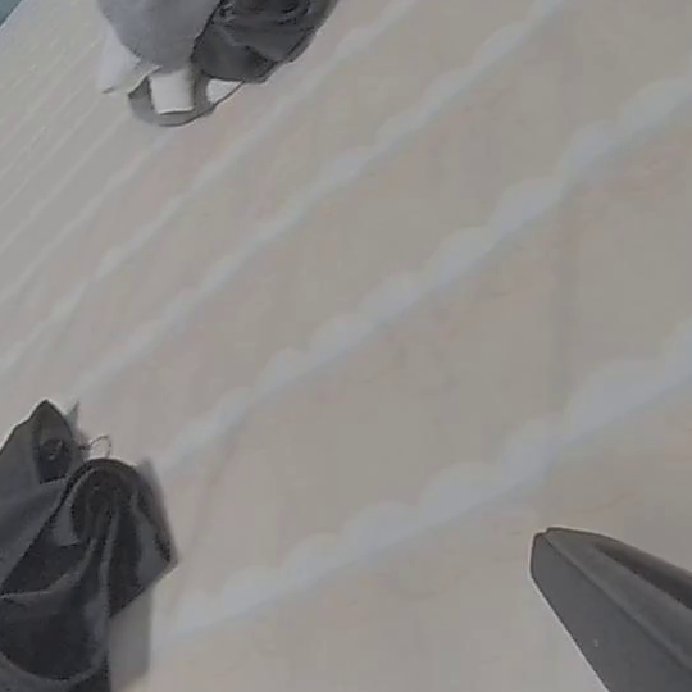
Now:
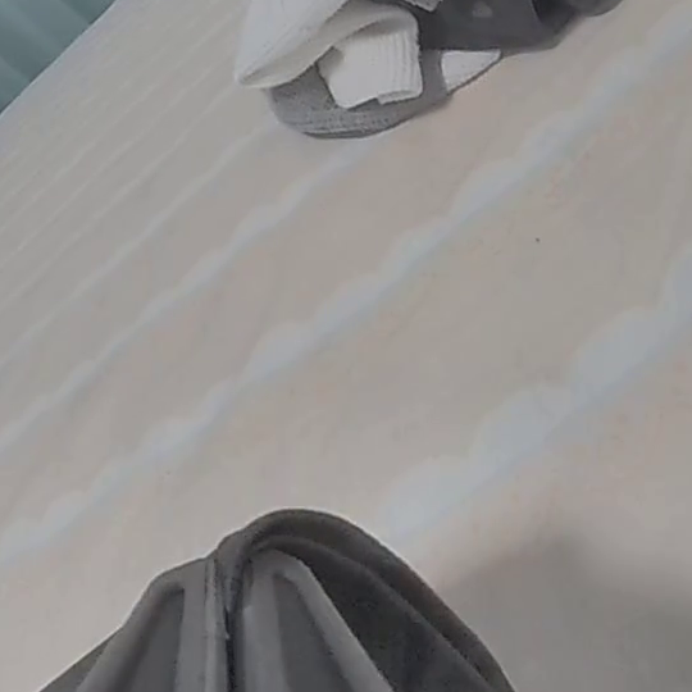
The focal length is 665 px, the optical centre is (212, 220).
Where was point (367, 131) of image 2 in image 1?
[176, 124]
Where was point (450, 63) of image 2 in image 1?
[212, 88]
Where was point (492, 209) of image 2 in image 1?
[202, 192]
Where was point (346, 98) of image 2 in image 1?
[158, 107]
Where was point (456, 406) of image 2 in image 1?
[160, 298]
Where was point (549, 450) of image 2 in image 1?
[181, 320]
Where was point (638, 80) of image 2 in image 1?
[281, 119]
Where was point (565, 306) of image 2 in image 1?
[207, 252]
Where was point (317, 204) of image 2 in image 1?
[142, 173]
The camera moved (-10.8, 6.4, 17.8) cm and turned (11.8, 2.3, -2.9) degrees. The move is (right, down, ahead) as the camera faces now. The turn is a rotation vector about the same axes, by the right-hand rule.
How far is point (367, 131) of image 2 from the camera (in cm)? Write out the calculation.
Match in image 1: (176, 124)
Lens distortion: small
Without the rotation = (176, 124) rotated by (-11.8, -2.3, 2.9) degrees = (151, 259)
Disparity in x = 151 - 367 = -216 px
Pixels from centre = 151 - 212 = -61 px
Depth = (focal length * move right - pixels from centre * move ahead) / disparity = (665 * (-10.8) - (-61) * 17.8) / (-216) = (-7182 - (-1085.8)) / (-216) = -6096.2 / (-216) = 28.2 cm
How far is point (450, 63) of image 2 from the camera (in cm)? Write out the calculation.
Match in image 1: (212, 88)
Lens distortion: too large to triangulate
Depth: about 24.7 cm
